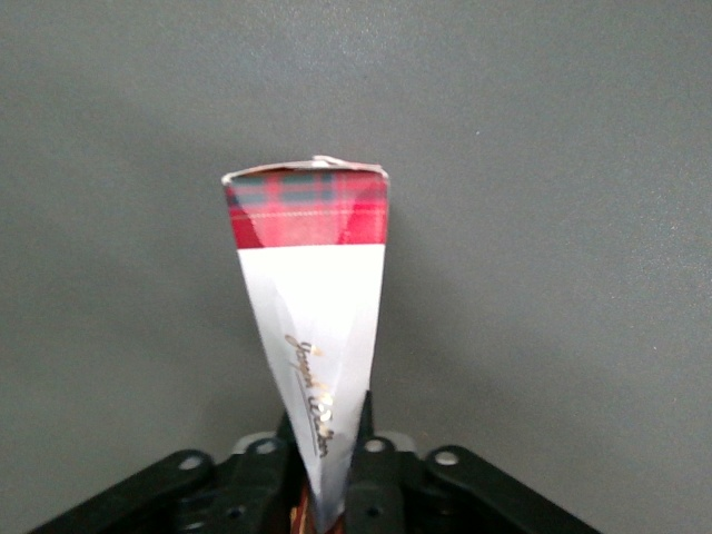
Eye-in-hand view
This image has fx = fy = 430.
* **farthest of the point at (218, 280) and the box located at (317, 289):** The point at (218, 280)
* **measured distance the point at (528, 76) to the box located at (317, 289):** 15.3 cm
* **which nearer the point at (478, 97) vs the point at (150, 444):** The point at (478, 97)
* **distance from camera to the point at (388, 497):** 8.9 cm
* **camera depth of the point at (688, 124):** 19.5 cm
